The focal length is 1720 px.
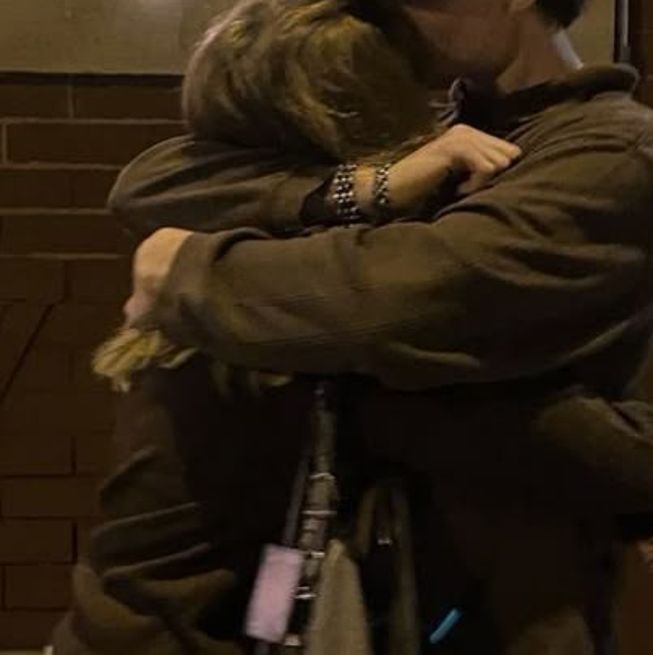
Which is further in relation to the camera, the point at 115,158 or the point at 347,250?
the point at 115,158

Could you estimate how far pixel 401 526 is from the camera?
1758 mm

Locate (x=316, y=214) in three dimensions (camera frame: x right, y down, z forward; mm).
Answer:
(-10, -115, 1761)

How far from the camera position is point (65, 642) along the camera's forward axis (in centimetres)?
188

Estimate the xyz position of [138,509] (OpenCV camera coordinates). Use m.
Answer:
(-0.20, 0.19, 1.81)

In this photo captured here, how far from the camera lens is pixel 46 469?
10.3 ft

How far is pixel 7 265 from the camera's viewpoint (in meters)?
3.07

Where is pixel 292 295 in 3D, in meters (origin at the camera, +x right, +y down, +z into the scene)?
(-0.03, -0.03, 1.69)

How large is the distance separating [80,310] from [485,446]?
1.48 meters

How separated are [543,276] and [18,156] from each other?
1595mm

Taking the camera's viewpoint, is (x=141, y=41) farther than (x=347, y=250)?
Yes

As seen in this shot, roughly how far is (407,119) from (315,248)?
0.66ft

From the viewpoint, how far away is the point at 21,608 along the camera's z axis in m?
3.18

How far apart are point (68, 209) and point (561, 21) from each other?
4.56 ft

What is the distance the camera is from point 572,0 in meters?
1.88

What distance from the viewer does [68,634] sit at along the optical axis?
1877 millimetres

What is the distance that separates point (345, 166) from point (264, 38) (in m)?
0.16

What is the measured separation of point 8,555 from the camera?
3.16 m

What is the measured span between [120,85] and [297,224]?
1354 millimetres

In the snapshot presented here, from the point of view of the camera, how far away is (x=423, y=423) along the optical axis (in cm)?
175

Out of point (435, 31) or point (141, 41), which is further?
point (141, 41)
